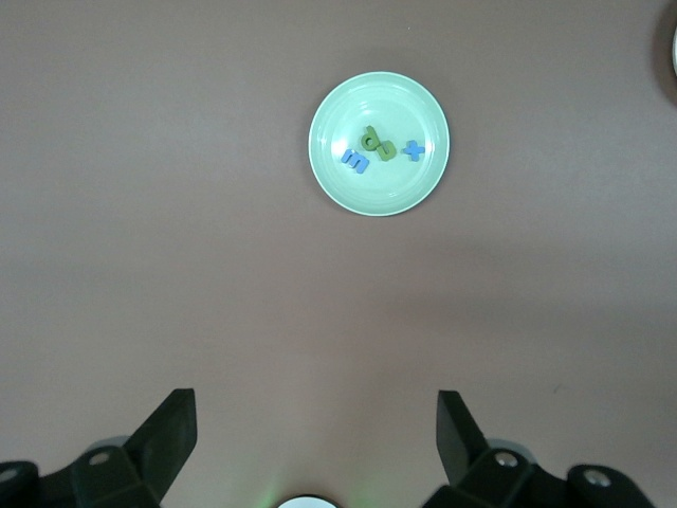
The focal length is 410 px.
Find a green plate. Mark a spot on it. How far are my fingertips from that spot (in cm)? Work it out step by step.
Where the fingertips would meet: at (316, 413), depth ≈ 16.4 cm
Green plate: at (388, 103), depth ≈ 58.8 cm
Ahead = object depth - fingertip depth = 58.8 - 16.4 = 42.4 cm
Right of the fingertips ≈ 7.8 cm
Down from the fingertips ≈ -28.5 cm
Total distance = √(ahead² + right² + down²) = √(42.4² + 7.8² + (-28.5)²) = 51.7 cm
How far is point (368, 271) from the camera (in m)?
0.641
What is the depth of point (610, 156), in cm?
59.5
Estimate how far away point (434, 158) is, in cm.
59.0
